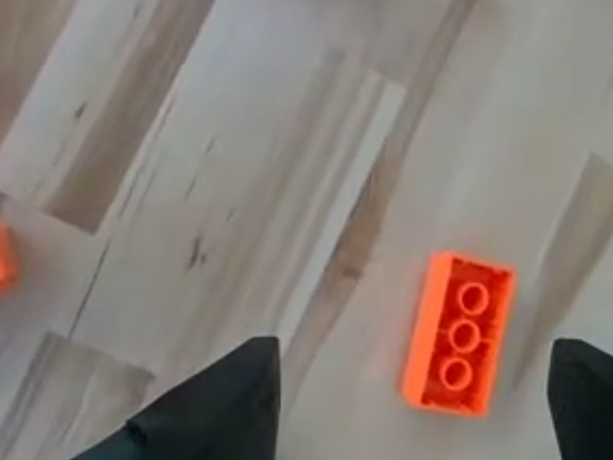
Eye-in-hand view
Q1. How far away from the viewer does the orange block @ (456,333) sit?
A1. 296 mm

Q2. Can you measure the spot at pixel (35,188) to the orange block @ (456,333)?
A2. 177 mm

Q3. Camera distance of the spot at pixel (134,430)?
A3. 74 mm

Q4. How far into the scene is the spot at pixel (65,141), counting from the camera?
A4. 271 mm

